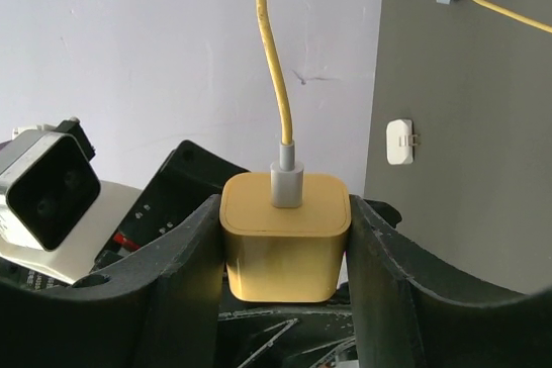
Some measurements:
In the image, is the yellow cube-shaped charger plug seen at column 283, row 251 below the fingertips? yes
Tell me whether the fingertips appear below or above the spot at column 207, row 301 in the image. above
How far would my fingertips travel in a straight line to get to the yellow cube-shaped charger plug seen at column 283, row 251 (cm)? 2.8 centimeters
